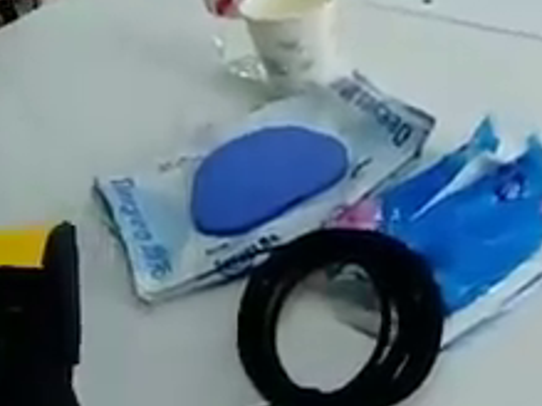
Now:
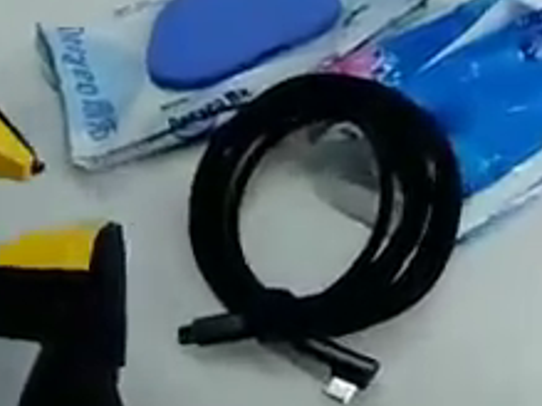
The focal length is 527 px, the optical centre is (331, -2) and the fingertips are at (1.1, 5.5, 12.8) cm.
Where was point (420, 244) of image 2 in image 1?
[411, 351]
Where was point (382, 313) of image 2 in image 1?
[384, 402]
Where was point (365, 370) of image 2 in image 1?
out of view
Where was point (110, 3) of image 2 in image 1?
[153, 158]
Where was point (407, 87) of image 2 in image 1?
[401, 233]
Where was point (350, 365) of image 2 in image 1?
out of view
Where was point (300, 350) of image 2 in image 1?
out of view
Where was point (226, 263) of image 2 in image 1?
[268, 369]
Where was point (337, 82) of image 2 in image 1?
[346, 234]
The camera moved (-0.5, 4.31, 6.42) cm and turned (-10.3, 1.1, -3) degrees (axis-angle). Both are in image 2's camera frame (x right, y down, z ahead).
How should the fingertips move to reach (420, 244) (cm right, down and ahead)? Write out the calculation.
In image 1: (411, 351)
Lens distortion: too large to triangulate
Depth by eye ≈ 17.3 cm
Right of the camera ≈ 3.2 cm
Down from the camera ≈ 8.8 cm
From the fingertips = (right, down, depth) − fingertips = (3.2, 8.8, 17.3) − (1.1, 5.5, 12.8) = (2.1, 3.3, 4.5) cm
Between the fingers? no
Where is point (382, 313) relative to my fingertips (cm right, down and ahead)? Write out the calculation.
In image 1: (384, 402)
Lens distortion: too large to triangulate
Depth by eye ≈ 15.8 cm
Right of the camera ≈ 1.7 cm
Down from the camera ≈ 10.9 cm
From the fingertips = (right, down, depth) − fingertips = (1.7, 10.9, 15.8) − (1.1, 5.5, 12.8) = (0.6, 5.4, 3.0) cm
Between the fingers? no
